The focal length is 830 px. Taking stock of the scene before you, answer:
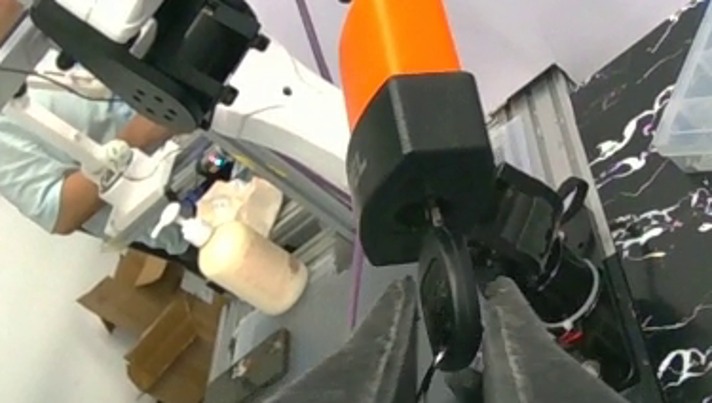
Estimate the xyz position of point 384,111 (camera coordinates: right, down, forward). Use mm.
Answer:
(5, -15, 139)

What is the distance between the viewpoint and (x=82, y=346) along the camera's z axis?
9.109 ft

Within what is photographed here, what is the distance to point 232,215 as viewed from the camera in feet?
3.599

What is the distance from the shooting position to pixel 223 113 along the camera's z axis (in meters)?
0.567

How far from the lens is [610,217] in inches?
27.44

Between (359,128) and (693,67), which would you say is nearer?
(359,128)

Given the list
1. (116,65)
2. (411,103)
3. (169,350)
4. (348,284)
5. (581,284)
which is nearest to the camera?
(411,103)

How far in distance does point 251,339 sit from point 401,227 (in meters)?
0.944

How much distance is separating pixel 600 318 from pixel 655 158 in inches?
6.39

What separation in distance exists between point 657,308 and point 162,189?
3.519 ft

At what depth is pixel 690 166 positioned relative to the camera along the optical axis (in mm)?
641

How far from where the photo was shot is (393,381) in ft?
0.314

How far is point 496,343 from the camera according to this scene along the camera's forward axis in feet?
0.350

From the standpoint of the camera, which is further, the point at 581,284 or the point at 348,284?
the point at 348,284

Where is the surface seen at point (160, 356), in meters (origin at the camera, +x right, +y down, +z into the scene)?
(-0.603, 0.486, 2.702)

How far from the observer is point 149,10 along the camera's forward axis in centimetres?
51.0

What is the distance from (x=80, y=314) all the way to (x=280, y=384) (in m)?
2.055

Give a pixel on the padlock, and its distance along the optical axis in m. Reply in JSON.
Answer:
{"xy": [411, 109], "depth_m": 0.134}
